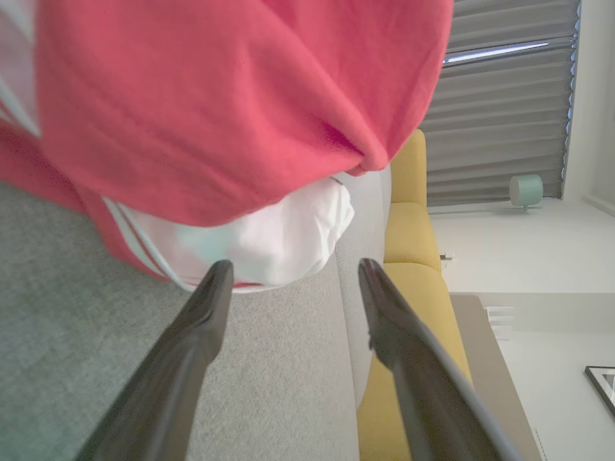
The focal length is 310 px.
Pixel (524, 192) is how far from the camera?
Answer:
2.87 metres
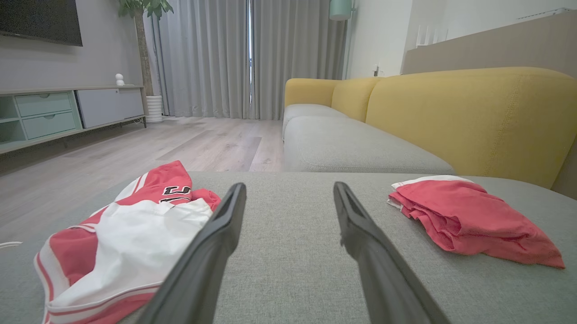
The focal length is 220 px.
Pixel (95, 168) is how far from the camera?
Answer:
1.46 metres
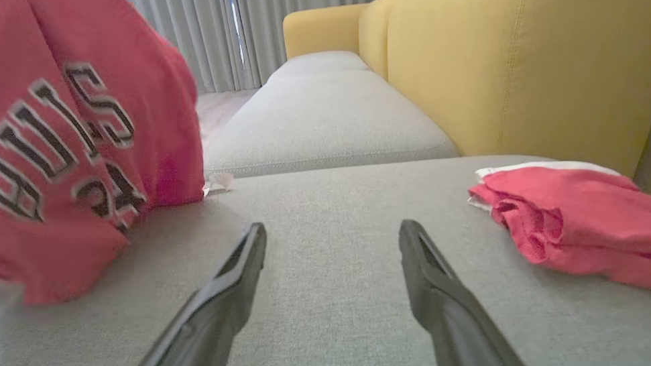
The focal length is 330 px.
Pixel (70, 292) is how far from the camera?
Answer:
0.25 metres
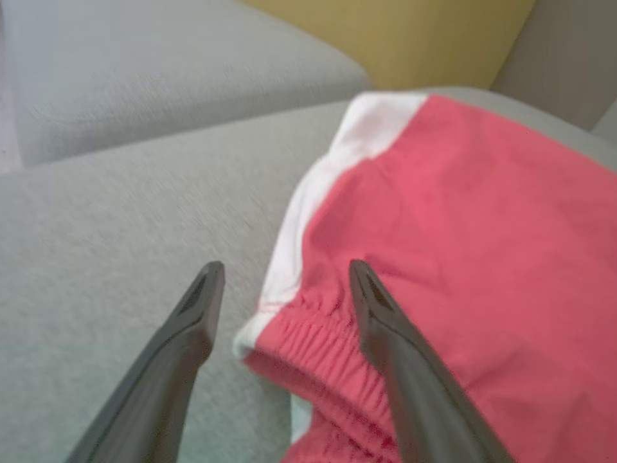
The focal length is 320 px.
Pixel (163, 179) is how far from the camera?
Answer:
0.20 metres
